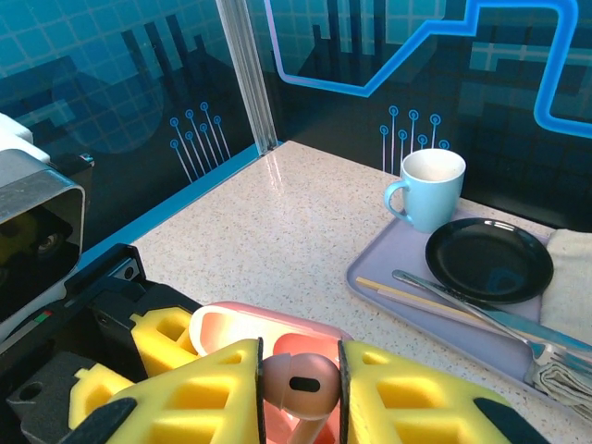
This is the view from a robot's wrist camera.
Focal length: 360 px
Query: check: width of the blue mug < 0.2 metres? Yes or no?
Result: Yes
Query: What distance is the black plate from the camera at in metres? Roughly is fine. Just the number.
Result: 0.47
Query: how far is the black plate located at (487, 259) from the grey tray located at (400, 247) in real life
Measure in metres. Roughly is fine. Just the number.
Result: 0.12
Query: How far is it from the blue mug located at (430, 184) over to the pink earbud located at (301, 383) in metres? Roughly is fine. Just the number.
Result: 0.43
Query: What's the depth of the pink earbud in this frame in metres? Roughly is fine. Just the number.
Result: 0.08
